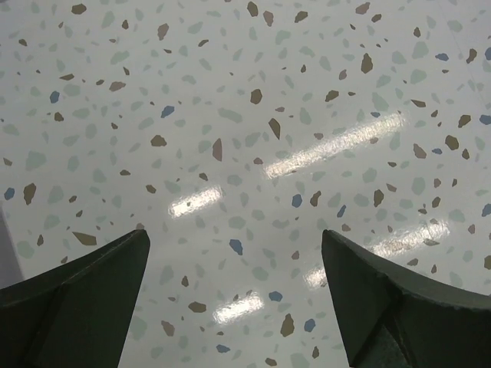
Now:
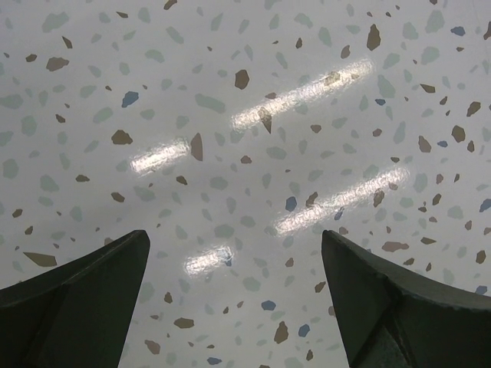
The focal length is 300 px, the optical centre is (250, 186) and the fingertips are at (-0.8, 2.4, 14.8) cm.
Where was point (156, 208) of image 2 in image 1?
[180, 200]
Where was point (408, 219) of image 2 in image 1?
[409, 220]
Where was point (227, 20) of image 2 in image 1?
[246, 52]
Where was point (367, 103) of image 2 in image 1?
[364, 115]
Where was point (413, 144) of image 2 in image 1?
[408, 151]
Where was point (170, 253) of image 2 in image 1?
[190, 239]
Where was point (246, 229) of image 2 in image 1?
[256, 222]
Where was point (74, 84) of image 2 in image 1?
[127, 100]
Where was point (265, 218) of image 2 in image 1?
[273, 213]
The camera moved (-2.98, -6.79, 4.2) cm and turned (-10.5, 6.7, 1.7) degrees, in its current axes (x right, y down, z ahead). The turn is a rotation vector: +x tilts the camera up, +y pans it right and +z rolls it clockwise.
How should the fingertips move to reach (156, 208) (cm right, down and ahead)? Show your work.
Match in image 1: (180, 200)
Lens distortion: small
With the camera's turn undone = (180, 200) rotated by (10.5, -6.7, -1.7) degrees = (141, 147)
Shift in y = 147 - 208 = -61 px
Pixels from centre = 147 - 186 = -39 px
Depth = (focal length * move down - pixels from centre * move ahead) / shift = (300 * (-6.79) - (-39) * 4.2) / (-61) = (-2037 - (-163.8)) / (-61) = -1873.2 / (-61) = 30.7 cm
Right of the camera = (x - centre x) * depth / focal length = (156 - 250) * 30.7 / 300 = -9.6 cm
Down from the camera = (y - centre y) * depth / focal length = (208 - 186) * 30.7 / 300 = 2.3 cm
From the fingertips = (right, down, depth) - fingertips = (-9.6, 2.3, 30.7) - (-0.8, 2.4, 14.8) = (-8.8, -0.1, 15.9) cm
Would the fingertips close on that exact spot? no
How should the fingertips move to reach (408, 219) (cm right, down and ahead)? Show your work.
Match in image 1: (409, 220)
Lens distortion: small
With the camera's turn undone = (409, 220) rotated by (10.5, -6.7, -1.7) degrees = (366, 160)
Shift in y = 160 - 219 = -59 px
Pixels from centre = 160 - 186 = -26 px
Depth = (focal length * move down - pixels from centre * move ahead) / shift = (300 * (-6.79) - (-26) * 4.2) / (-59) = (-2037 - (-109.2)) / (-59) = -1927.8 / (-59) = 32.7 cm
Right of the camera ~ 17.4 cm
Down from the camera ~ 3.7 cm
From the fingertips = (right, down, depth) - fingertips = (17.4, 3.7, 32.7) - (-0.8, 2.4, 14.8) = (18.2, 1.3, 17.9) cm
Would the fingertips close on that exact spot? no
